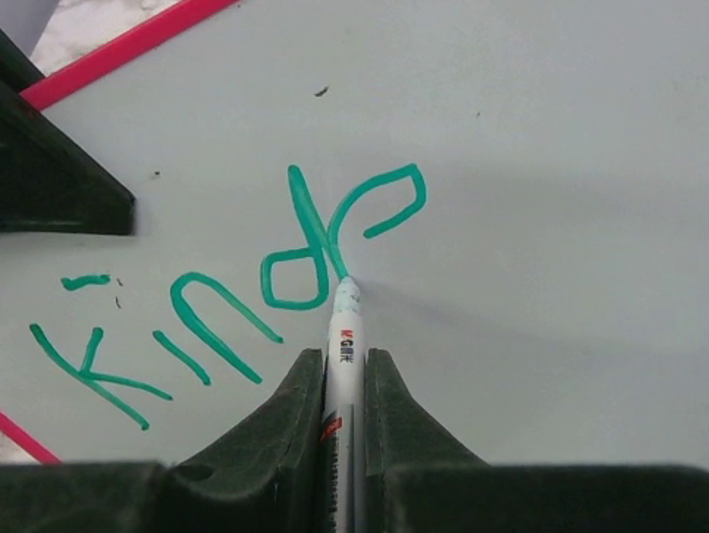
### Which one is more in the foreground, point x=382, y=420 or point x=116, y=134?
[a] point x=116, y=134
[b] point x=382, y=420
b

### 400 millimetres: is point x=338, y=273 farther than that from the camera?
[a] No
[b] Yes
a

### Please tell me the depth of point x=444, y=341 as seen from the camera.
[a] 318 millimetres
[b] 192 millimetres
b

